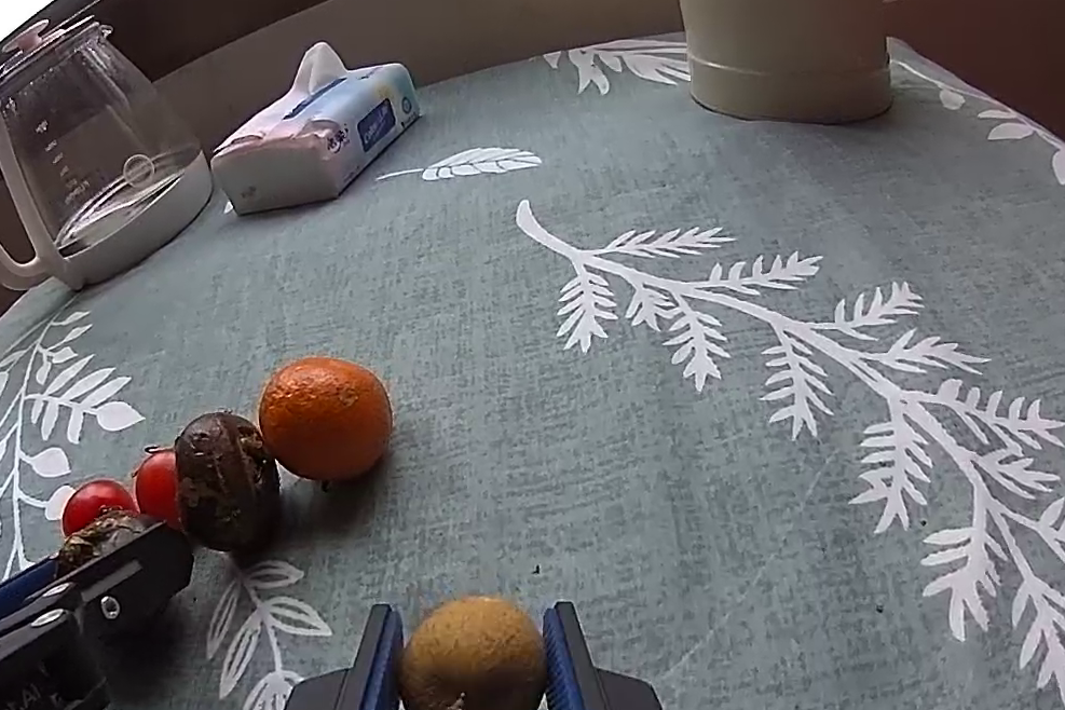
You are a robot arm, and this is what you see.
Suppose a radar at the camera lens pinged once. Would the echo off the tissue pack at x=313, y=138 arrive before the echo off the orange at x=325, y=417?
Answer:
no
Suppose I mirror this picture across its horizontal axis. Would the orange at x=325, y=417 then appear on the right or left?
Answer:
left
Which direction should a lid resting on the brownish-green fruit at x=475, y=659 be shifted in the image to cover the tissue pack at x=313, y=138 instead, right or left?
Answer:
left
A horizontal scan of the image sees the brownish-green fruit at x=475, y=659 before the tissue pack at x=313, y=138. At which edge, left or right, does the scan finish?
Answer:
left
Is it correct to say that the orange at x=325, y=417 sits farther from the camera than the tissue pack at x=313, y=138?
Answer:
no
